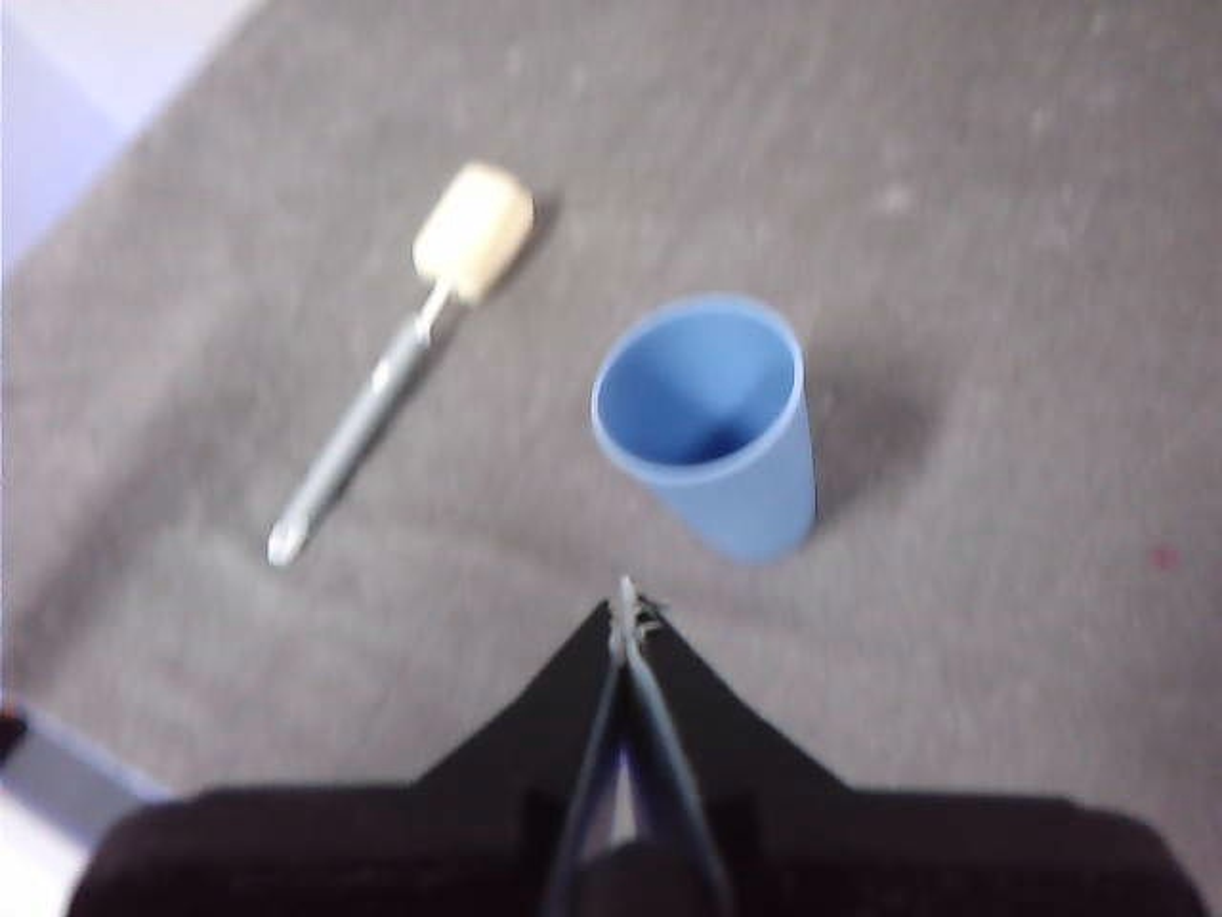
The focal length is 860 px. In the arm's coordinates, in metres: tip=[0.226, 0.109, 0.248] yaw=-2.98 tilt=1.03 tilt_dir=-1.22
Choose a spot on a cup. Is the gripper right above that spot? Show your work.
Cup: at (711, 426)
Where the gripper would land: (813, 896)
Offset right in the image ≈ -0.017 m
Offset up in the image ≈ 0.182 m
Image right, in the arm's axes = (cos(yaw), sin(yaw)) = (cos(-2.98), sin(-2.98)) = (-0.987, -0.161)
Image up, in the arm's axes = (-sin(yaw), cos(yaw)) = (0.161, -0.987)
Move = offset right × image right + offset up × image up = -0.017 × (-0.987, -0.161) + 0.182 × (0.161, -0.987) = (0.046, -0.177) m
New position = tip + move = (0.226, 0.109) + (0.046, -0.177) = (0.272, -0.068) m
Length of the move = √(0.046² + (-0.177)²) = 0.183 m
Lined up (within 0.02 m)? 0.183 ≥ 0.02, so no
